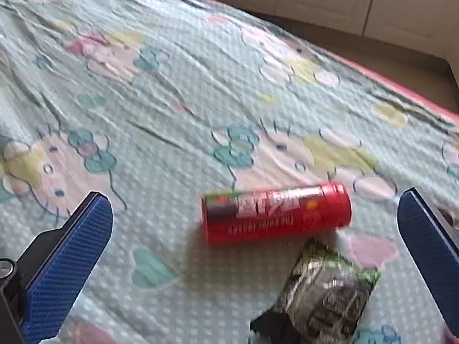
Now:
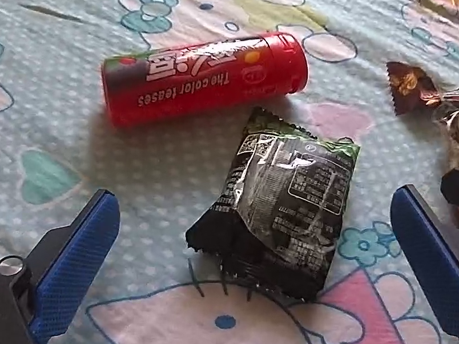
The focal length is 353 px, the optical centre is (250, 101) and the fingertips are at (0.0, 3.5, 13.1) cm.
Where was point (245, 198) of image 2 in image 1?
[294, 304]
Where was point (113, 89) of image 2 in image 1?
[211, 219]
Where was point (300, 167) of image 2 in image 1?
[334, 287]
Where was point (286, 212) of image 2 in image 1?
[319, 316]
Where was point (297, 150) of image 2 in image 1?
[334, 275]
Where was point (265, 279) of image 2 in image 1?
out of view
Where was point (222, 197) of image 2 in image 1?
[279, 302]
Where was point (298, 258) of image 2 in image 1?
out of view
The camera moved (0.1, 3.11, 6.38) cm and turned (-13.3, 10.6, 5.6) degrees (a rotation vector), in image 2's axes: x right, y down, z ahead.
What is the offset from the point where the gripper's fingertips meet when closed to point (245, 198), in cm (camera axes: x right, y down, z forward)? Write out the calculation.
Same point in image 1: (294, 304)
Lens distortion: too large to triangulate
Depth ~ 12.0 cm
Right of the camera = (x - centre x) * depth / focal length = (245 - 250) * 12.0 / 353 = -0.2 cm
Down from the camera = (y - centre y) * depth / focal length = (198 - 101) * 12.0 / 353 = 3.3 cm
Offset = (right, down, depth) - fingertips = (-0.2, 3.3, 12.0) - (0.0, 3.5, 13.1) = (-0.2, -0.2, -1.1) cm
Would closing now pinch that exact spot? yes
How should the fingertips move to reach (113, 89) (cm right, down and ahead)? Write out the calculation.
Same point in image 1: (211, 219)
Lens distortion: too large to triangulate
Depth ~ 13.4 cm
Right of the camera ~ -5.5 cm
Down from the camera ~ -0.5 cm
Offset = (right, down, depth) - fingertips = (-5.5, -0.5, 13.4) - (0.0, 3.5, 13.1) = (-5.5, -4.0, 0.3) cm
Would closing now pinch that exact spot? no
